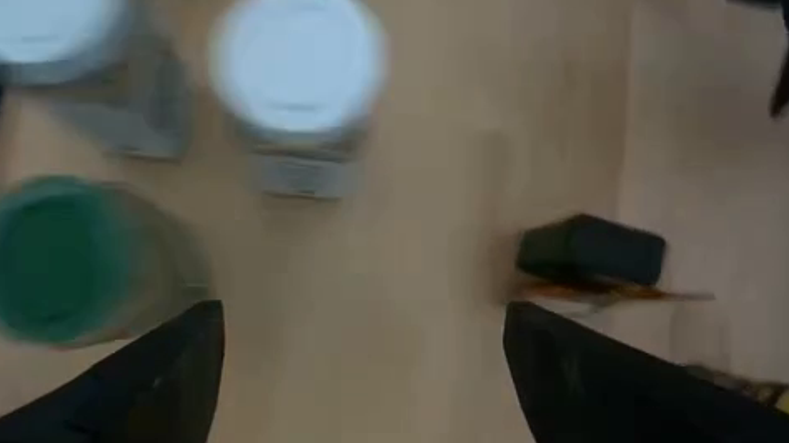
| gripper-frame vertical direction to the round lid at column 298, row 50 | up |
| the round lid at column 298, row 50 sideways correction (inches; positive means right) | -0.6 |
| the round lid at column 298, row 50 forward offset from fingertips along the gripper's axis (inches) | 2.2 |
